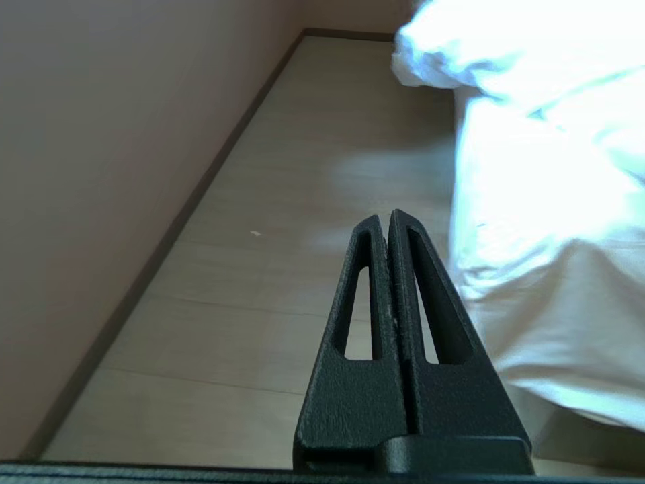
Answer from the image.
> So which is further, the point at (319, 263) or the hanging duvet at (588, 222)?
the point at (319, 263)
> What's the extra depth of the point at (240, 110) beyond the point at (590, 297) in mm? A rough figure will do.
1160 millimetres
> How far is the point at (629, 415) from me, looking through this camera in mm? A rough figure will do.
505 millimetres
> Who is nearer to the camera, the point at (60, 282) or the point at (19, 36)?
the point at (19, 36)
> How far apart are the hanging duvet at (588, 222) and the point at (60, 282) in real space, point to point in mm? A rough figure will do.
854 millimetres
